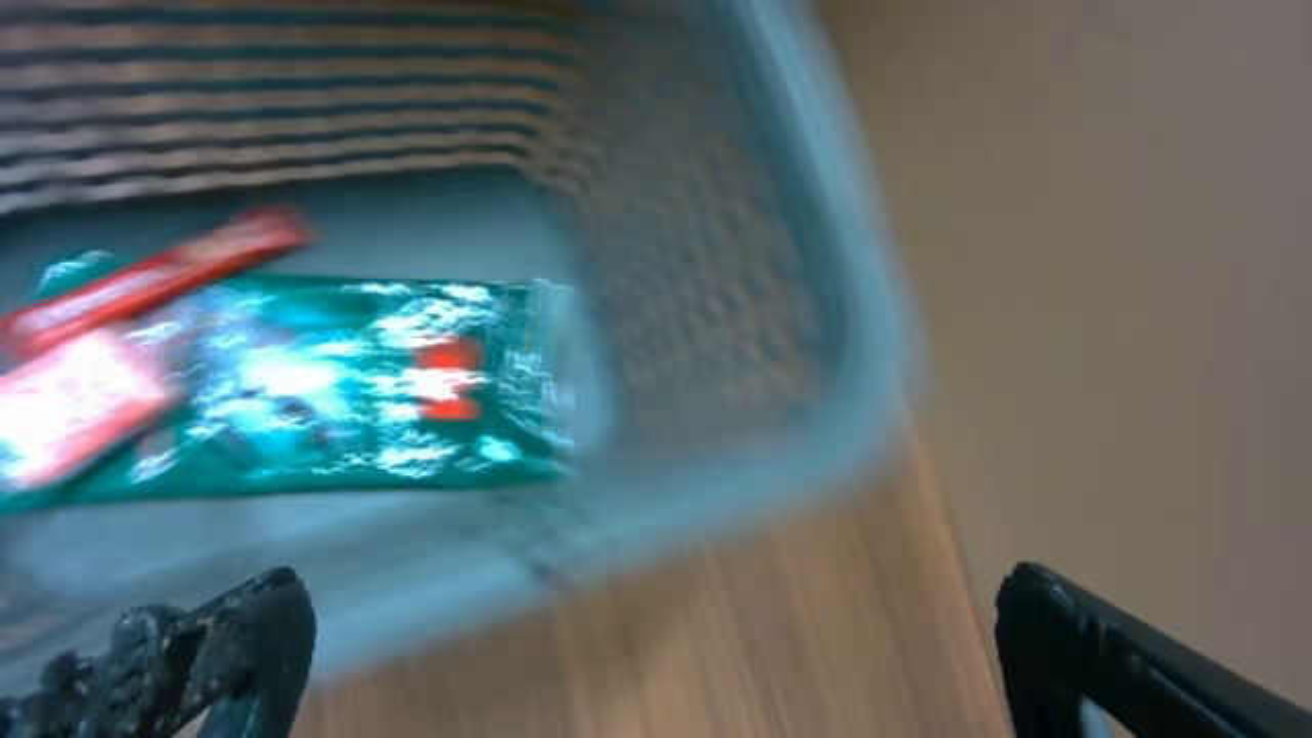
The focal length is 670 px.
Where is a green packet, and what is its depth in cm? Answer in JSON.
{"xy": [361, 382], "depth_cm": 41.9}
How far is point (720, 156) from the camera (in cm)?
33.0
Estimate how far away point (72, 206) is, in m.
0.383
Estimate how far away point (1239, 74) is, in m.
0.374
